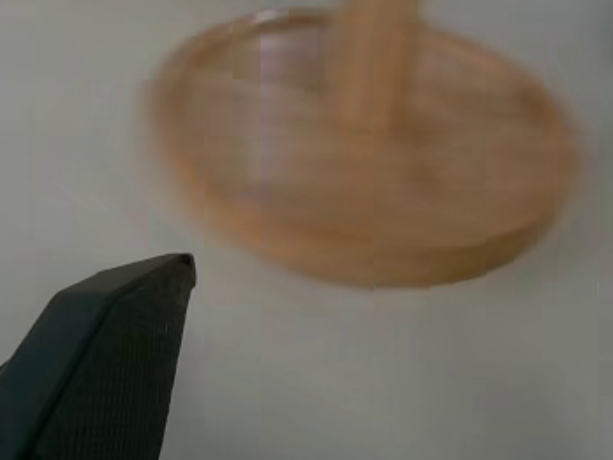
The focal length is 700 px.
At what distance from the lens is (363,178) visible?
0.200 metres

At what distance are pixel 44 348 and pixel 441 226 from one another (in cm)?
13.1

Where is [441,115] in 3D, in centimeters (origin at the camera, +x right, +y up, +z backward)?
(4.4, 3.8, -22.6)

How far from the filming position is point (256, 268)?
0.181m

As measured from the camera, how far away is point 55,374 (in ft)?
0.220

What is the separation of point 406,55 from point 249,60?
0.195ft

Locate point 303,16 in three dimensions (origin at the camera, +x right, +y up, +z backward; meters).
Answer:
(-0.001, 0.077, -0.250)

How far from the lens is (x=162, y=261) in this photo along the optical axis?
0.098 metres

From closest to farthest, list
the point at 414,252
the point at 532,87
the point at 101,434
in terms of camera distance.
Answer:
1. the point at 101,434
2. the point at 414,252
3. the point at 532,87

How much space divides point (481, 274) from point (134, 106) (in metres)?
0.121

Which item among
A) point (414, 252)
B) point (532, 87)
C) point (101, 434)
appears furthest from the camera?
point (532, 87)

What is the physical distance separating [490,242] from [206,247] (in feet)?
0.245

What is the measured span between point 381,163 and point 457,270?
43 millimetres

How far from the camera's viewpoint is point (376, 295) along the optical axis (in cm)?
17.8

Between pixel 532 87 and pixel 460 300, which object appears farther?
pixel 532 87

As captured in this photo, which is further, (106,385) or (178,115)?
(178,115)

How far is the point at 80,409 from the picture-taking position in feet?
0.223

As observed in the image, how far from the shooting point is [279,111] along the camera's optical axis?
21.8 cm

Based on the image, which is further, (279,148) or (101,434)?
(279,148)

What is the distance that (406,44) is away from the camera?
0.638 ft

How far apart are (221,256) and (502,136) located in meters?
0.098

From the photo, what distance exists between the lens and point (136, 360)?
8.1 cm

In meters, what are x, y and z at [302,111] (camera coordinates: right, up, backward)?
(-0.001, 0.037, -0.219)
